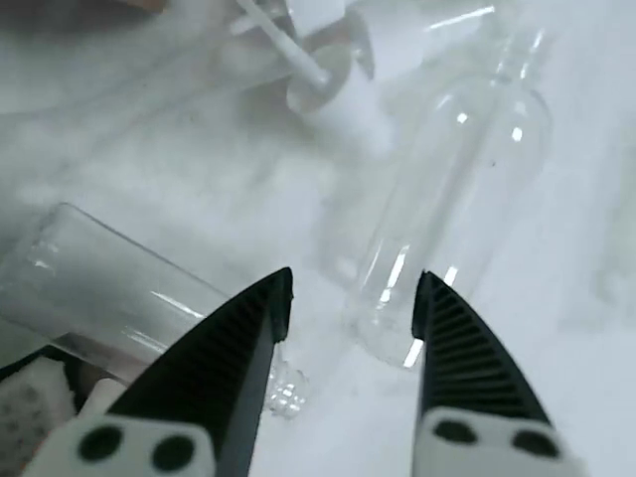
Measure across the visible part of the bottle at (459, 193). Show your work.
True size ~ 14.4 cm
Edges: (383, 360), (536, 29)
Apparent size = sqrt((536 - 383)**2 + (360 - 29)**2) = 365 px
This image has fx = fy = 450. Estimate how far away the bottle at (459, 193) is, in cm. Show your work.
Distance = focal length * true size / apparent size = 450 * 14.4 / 365 = 17.8 cm
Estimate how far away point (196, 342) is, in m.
0.102
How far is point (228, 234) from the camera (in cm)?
17.4
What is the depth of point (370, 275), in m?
0.186
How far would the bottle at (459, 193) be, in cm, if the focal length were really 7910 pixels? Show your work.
Distance = focal length * true size / apparent size = 7910 * 14.4 / 365 = 312.1 cm
